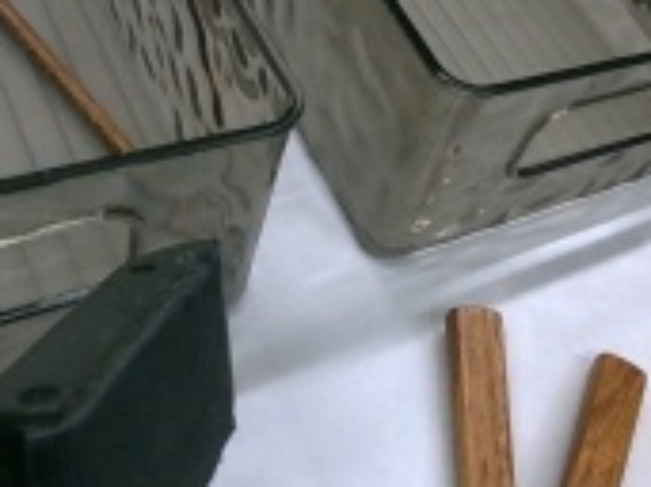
What's the camera's distance to the surface at (363, 108)?
A: 14.5 inches
B: 8.8 inches
C: 5.4 inches

B: 8.8 inches

What's the camera's distance to the surface at (47, 439)?
A: 1.2 inches
B: 0.6 inches
C: 2.6 inches
D: 0.3 inches

C: 2.6 inches

What's the camera's distance to the surface at (85, 39)?
A: 5.1 inches
B: 1.2 inches
C: 2.5 inches
D: 10.7 inches

D: 10.7 inches

